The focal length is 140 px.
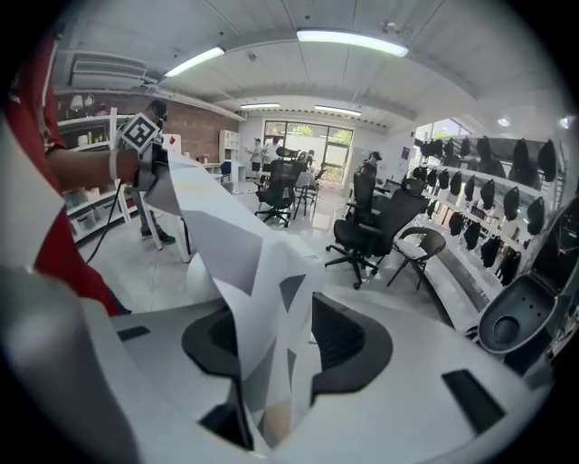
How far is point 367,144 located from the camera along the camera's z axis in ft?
12.949

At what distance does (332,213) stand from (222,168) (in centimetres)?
348.9

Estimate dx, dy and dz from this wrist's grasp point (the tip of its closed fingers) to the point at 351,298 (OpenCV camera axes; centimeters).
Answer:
(58.0, 60.9, 100.1)

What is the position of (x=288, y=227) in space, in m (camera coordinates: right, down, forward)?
(-0.016, 0.020, 2.140)

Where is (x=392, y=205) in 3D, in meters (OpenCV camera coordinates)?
(1.078, -0.223, 1.222)

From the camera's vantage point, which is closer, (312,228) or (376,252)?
(376,252)

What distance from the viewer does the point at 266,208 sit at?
2.754 m

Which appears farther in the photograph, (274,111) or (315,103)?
(274,111)

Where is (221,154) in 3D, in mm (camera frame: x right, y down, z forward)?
(-2440, -2588, 4278)

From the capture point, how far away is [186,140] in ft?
9.637

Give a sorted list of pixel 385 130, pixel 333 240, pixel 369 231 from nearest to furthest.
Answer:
pixel 369 231, pixel 333 240, pixel 385 130

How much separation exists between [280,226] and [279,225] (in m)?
0.042

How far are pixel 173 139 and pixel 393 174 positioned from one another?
669.2cm

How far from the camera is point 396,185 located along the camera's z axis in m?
4.017

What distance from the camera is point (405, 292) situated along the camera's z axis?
1.148 metres

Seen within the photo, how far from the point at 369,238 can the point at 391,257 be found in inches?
44.34

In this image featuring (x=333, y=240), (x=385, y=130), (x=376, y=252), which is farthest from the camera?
(x=385, y=130)

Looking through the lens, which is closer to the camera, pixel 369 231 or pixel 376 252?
pixel 369 231

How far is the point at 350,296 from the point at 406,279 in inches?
35.87

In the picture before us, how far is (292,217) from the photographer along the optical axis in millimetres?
2543

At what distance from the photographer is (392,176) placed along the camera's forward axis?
13.560 ft

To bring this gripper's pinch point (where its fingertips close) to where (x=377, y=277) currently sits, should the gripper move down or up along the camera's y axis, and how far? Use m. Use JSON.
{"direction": "down", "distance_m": 0.534}

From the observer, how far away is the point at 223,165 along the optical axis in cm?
376.3

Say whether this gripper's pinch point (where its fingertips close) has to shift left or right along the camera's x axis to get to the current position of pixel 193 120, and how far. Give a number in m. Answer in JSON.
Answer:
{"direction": "left", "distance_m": 2.775}

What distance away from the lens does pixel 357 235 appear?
122.8cm

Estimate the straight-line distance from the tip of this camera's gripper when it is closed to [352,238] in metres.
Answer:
1.182

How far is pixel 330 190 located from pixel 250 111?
4429mm
